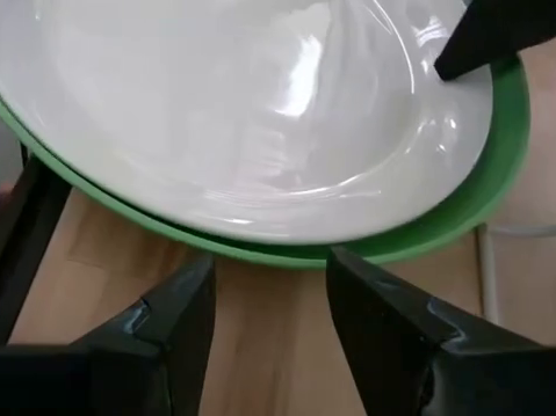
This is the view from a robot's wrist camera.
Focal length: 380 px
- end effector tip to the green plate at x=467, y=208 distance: 84 mm
